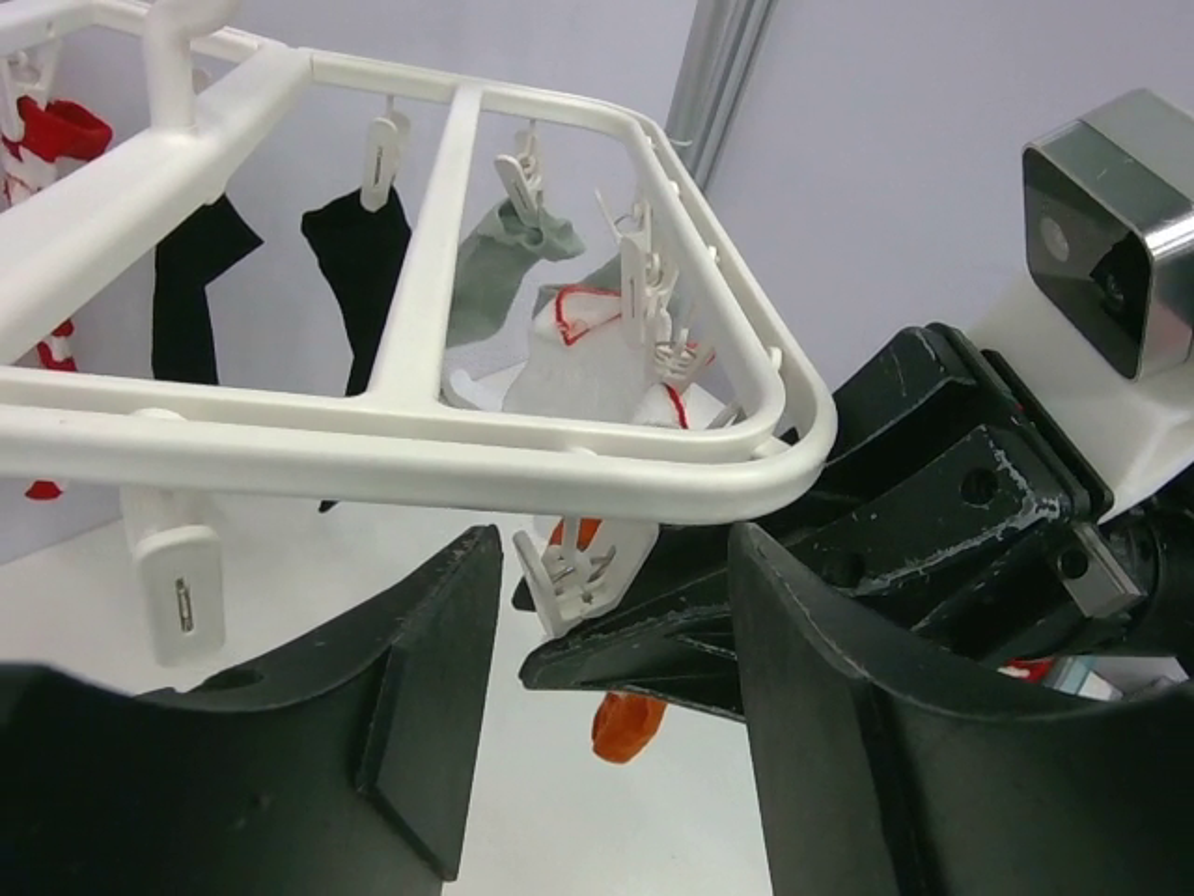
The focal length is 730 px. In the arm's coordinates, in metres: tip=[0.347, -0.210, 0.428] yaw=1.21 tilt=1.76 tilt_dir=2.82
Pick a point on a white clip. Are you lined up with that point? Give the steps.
White clip: pixel (387, 135)
Spot straight below the gripper: (611, 542)
Gap right in the picture ≈ -0.113 m
Gap up in the picture ≈ 0.281 m
Picture right, in the arm's axes = (cos(yaw), sin(yaw)) = (cos(1.21), sin(1.21)) = (0.353, 0.936)
Picture up, in the arm's axes = (-sin(yaw), cos(yaw)) = (-0.936, 0.353)
Move = gap right × picture right + gap up × picture up = -0.113 × (0.353, 0.936) + 0.281 × (-0.936, 0.353) = (-0.303, -0.007) m
Goal = tip + move = (0.347, -0.210) + (-0.303, -0.007) = (0.044, -0.217) m
Length of the move = √((-0.303)² + (-0.007)²) = 0.303 m
Lined up (within 0.02 m)? 0.303 ≥ 0.02, so no
